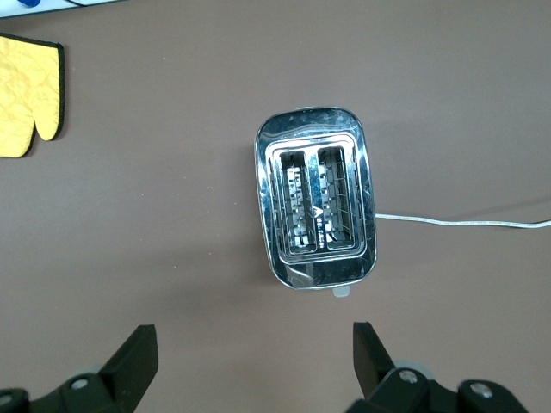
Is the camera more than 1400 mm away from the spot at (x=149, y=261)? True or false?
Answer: false
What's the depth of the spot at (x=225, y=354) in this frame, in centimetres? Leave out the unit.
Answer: 66
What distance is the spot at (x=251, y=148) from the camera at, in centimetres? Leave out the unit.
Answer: 63
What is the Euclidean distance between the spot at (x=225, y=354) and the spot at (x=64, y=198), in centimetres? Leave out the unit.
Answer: 44
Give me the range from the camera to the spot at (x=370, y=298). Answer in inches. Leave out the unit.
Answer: 25
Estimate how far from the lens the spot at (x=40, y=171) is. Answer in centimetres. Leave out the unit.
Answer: 65
